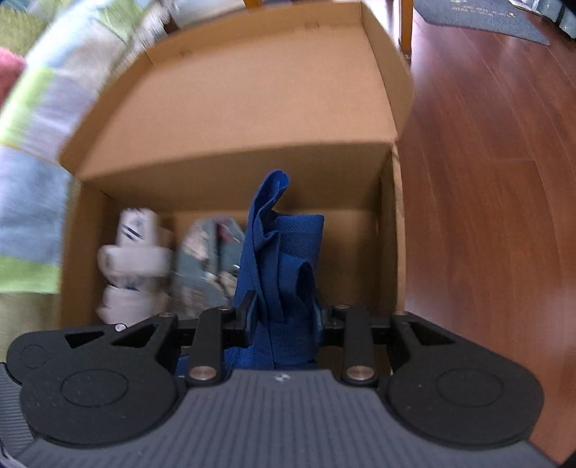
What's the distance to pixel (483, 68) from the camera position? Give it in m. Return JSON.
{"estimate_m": 0.477}
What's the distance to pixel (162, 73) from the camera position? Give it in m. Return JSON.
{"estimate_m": 0.318}
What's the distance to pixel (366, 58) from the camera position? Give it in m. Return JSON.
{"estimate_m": 0.212}
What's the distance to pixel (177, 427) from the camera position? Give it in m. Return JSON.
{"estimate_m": 0.037}
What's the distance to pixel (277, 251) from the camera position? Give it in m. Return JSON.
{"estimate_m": 0.129}
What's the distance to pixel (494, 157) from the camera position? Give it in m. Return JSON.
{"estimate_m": 0.426}
